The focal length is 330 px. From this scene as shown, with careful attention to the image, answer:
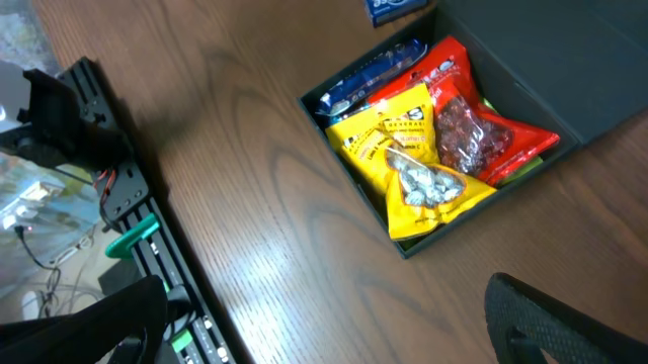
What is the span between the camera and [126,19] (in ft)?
1.874

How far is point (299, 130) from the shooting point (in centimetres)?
43.3

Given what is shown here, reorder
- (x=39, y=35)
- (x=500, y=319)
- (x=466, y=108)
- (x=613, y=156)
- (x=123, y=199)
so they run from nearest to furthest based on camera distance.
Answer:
(x=500, y=319), (x=466, y=108), (x=613, y=156), (x=123, y=199), (x=39, y=35)

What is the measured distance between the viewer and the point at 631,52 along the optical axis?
353 mm

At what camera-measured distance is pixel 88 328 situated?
0.225 ft

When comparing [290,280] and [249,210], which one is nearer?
[290,280]

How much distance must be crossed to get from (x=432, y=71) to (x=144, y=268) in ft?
1.377

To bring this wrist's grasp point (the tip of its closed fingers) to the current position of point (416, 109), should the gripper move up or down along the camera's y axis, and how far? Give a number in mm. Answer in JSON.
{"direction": "up", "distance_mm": 107}

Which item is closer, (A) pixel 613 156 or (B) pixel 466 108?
(B) pixel 466 108

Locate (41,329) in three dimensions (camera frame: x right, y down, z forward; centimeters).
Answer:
(-19.7, 10.5, 23.0)

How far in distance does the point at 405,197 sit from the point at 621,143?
243mm

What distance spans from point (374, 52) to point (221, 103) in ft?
0.776

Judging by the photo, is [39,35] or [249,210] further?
[39,35]

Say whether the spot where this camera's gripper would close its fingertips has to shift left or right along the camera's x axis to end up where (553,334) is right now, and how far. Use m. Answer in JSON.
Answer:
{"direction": "right", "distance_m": 0.046}

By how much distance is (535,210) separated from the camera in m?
0.344

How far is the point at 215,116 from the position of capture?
0.472 meters

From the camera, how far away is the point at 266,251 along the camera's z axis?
40.2 cm

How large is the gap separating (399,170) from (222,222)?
0.779 ft

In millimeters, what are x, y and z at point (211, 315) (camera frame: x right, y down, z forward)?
(-127, 157, 377)

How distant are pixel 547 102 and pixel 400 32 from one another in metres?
0.158

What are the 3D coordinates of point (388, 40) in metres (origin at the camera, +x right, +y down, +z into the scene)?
(0.072, -0.150, 0.351)

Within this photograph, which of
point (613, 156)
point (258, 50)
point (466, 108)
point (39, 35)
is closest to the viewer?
point (466, 108)

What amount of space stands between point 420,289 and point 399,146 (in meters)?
0.156

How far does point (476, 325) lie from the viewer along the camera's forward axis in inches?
12.97

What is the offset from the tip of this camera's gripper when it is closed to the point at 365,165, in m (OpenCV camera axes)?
(0.045, -0.050, 0.240)

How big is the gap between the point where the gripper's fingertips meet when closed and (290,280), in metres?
0.305

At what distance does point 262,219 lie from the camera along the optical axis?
0.414 m
